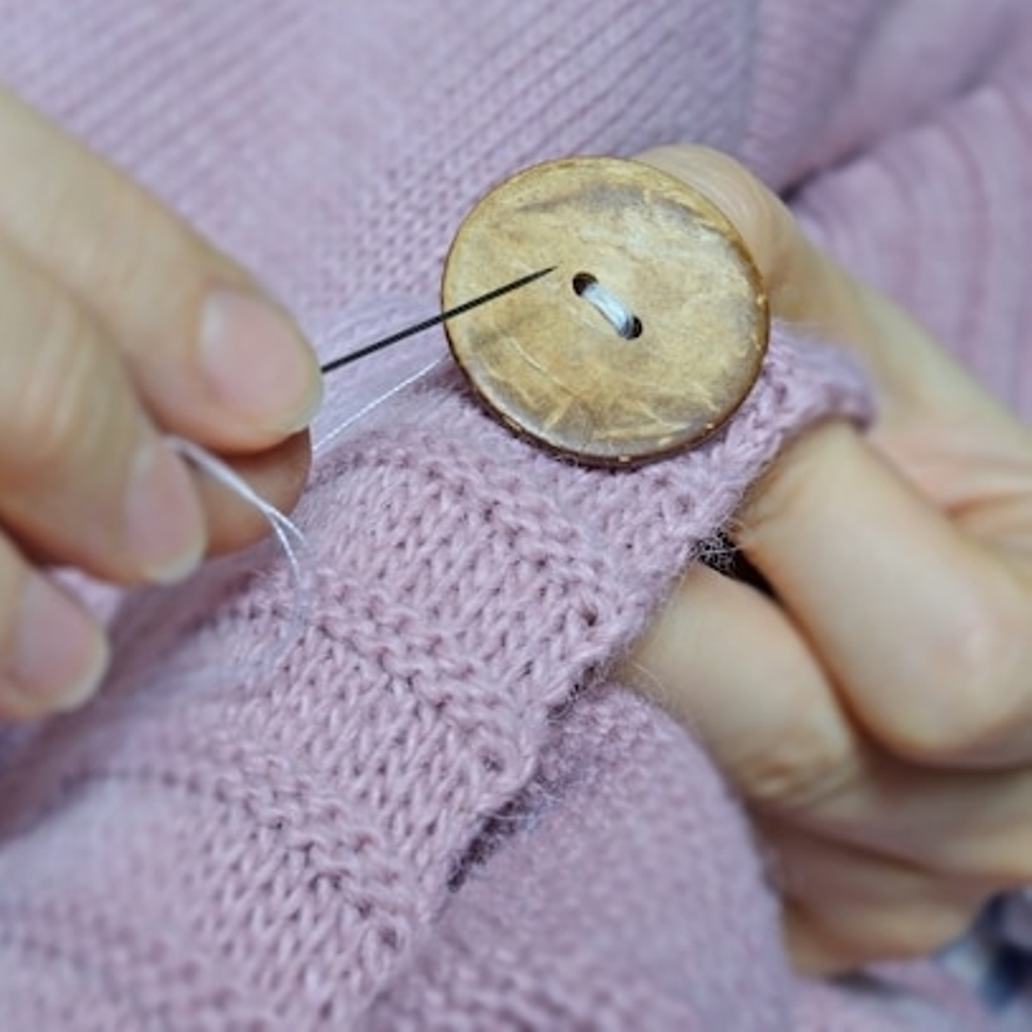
- depth at the wooden button at x=607, y=310 (centimetres): 19.5
- the point at x=521, y=335 depth value (centimetres): 19.7
- depth to the point at x=703, y=412 (centimetres): 19.4
- depth at the point at x=39, y=201 (centimetres): 18.3
- viewer distance to the point at x=645, y=346 (centimetres): 19.5
